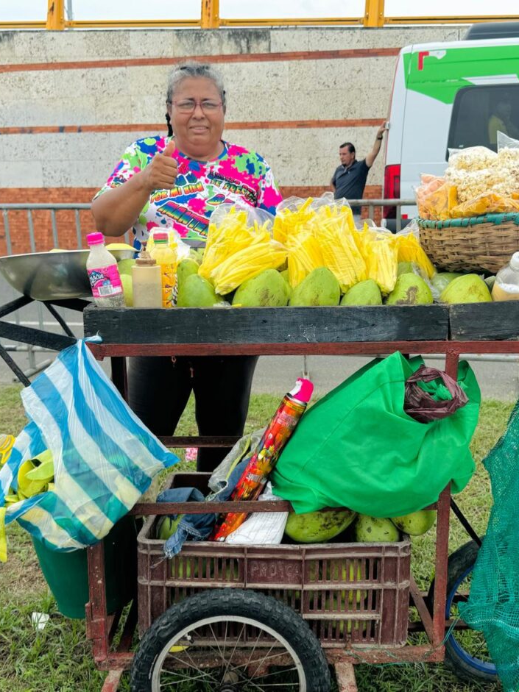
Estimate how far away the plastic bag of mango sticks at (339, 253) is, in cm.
189.6
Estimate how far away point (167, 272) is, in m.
1.861
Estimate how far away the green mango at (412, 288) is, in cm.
182.5
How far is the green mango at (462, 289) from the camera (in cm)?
180.3
